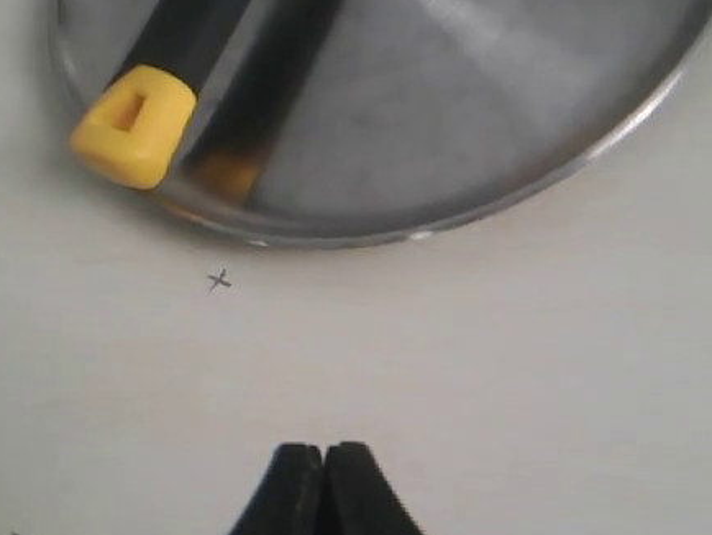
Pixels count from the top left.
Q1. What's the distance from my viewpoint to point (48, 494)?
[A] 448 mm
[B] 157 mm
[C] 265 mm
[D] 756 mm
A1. C

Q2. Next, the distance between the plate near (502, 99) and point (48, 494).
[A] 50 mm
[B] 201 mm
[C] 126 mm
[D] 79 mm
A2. B

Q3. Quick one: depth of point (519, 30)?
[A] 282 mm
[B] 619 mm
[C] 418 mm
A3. A

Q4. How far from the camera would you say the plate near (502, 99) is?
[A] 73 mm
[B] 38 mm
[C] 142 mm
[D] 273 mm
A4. D

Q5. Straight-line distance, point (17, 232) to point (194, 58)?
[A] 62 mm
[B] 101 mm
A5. B

